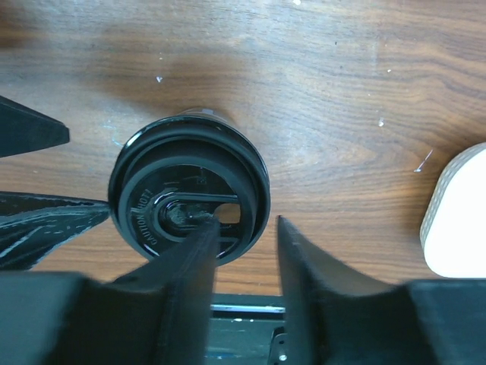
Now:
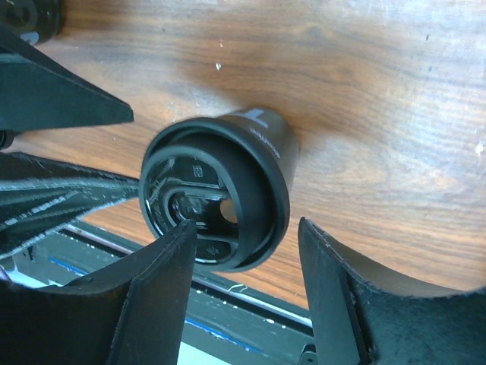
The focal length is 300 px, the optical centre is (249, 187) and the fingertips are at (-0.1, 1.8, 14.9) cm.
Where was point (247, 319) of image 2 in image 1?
[216, 326]
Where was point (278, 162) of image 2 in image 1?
[259, 158]
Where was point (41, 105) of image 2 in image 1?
out of view
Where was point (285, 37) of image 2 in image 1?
[223, 48]
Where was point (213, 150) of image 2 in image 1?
[208, 155]
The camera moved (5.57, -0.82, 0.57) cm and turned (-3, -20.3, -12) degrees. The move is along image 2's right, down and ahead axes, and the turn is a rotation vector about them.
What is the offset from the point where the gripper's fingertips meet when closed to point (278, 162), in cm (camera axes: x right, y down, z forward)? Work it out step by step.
In image 1: (259, 158)
Lens distortion: small
Without the rotation = (259, 158) rotated by (3, 20.3, 12) degrees = (380, 154)
Shift in x = 380 - 278 = 102 px
Pixels from centre = 380 - 249 = 131 px
Depth = (focal length · move right - pixels from centre · move ahead) / shift = (300 · 5.57 - 131 · 0.57) / 102 = (1671 - 74.67) / 102 = 1596.33 / 102 = 15.7 cm
Right of the camera = (x - centre x) · depth / focal length = (278 - 249) · 15.7 / 300 = 1.5 cm
Down from the camera = (y - centre y) · depth / focal length = (162 - 187) · 15.7 / 300 = -1.3 cm
Offset = (right, down, depth) - fingertips = (1.5, -1.3, 15.7) - (-0.1, 1.8, 14.9) = (1.6, -3.1, 0.8) cm
If I closed now, would that point be between the fingertips? no
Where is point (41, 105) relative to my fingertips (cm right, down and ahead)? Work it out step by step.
In image 1: out of view, so can't triangulate
Depth by eye ≈ 16.1 cm
Right of the camera ≈ -11.3 cm
Down from the camera ≈ -4.5 cm
Offset = (right, down, depth) - fingertips = (-11.3, -4.5, 16.1) - (-0.1, 1.8, 14.9) = (-11.2, -6.3, 1.2) cm
If I closed now, would that point be between the fingertips? no
